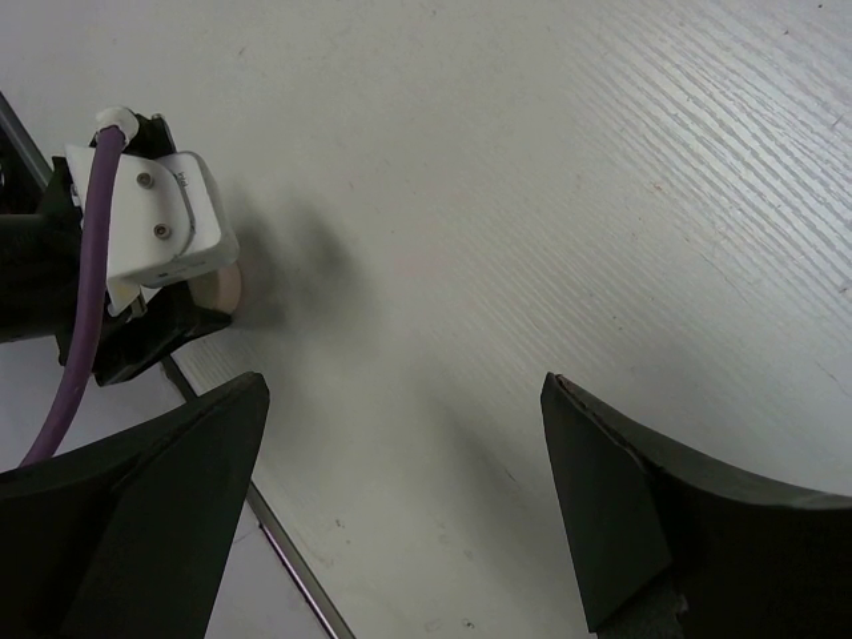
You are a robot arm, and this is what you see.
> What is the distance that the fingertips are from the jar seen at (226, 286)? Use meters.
approx. 0.227 m
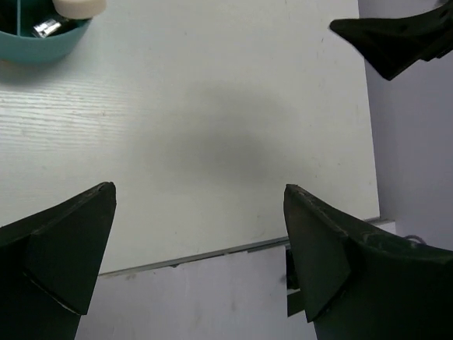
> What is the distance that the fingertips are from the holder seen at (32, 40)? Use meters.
approx. 0.238 m
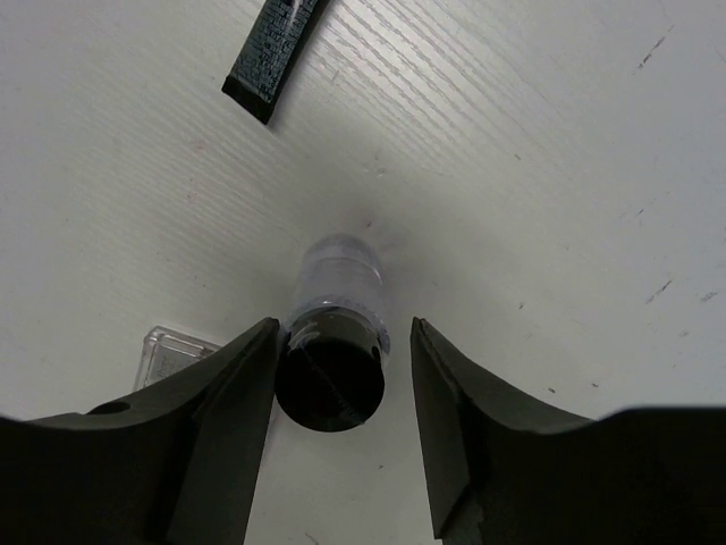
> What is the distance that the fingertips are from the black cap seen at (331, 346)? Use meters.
approx. 0.037 m
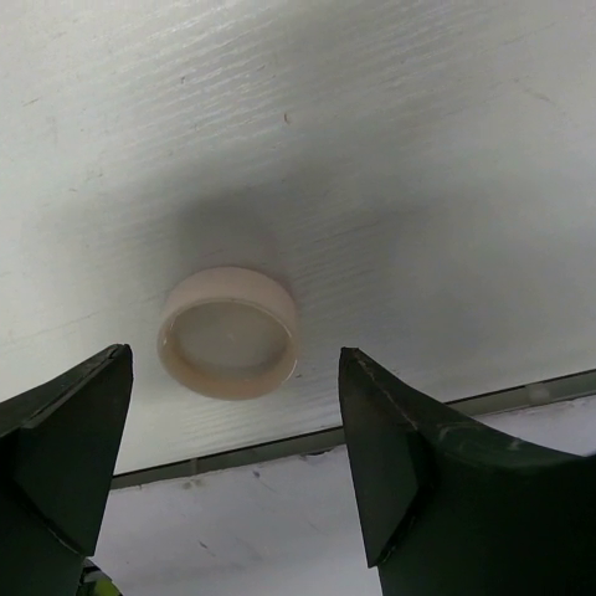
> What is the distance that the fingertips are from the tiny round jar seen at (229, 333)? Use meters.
approx. 0.034 m
